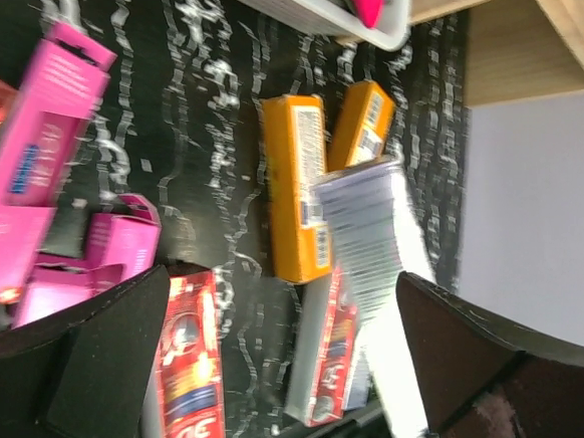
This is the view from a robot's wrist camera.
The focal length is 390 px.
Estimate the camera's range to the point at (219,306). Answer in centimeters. 38 cm
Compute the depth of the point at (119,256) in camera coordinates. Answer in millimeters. 269 mm
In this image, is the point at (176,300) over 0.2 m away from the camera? Yep
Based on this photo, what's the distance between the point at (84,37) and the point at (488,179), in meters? 0.74 m
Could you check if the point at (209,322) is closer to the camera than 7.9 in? Nope
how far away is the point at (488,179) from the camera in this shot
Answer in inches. 31 in
